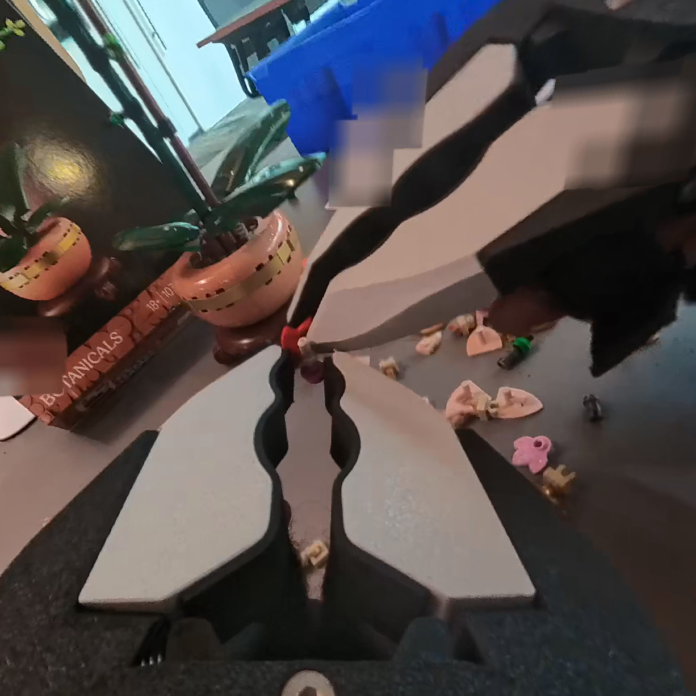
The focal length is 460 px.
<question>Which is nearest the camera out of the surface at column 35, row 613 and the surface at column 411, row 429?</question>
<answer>the surface at column 35, row 613</answer>
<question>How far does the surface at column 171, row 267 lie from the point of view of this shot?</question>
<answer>33.1 centimeters</answer>
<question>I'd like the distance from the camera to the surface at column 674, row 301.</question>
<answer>11.4 centimeters</answer>
